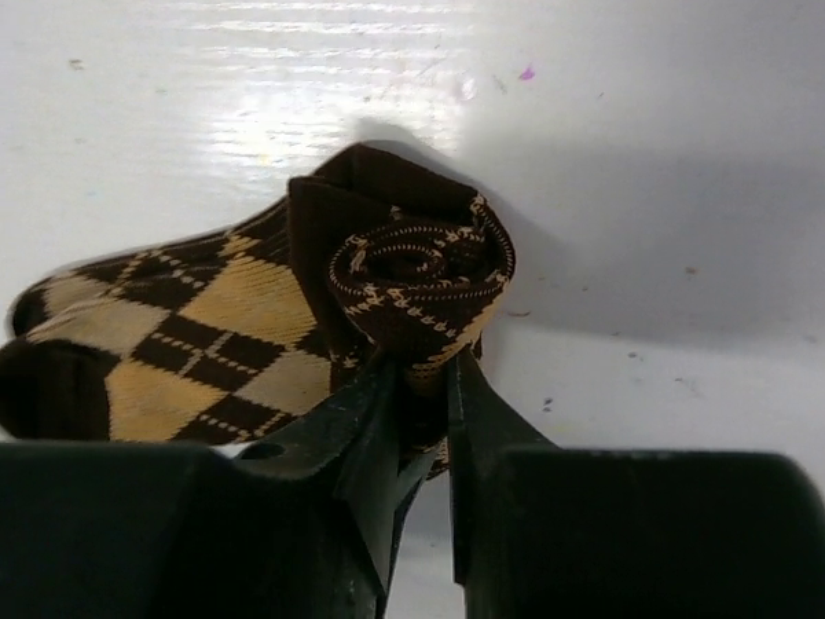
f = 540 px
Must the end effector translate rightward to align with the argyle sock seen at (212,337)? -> no
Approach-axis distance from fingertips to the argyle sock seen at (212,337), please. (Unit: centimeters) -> 1.5 cm forward.
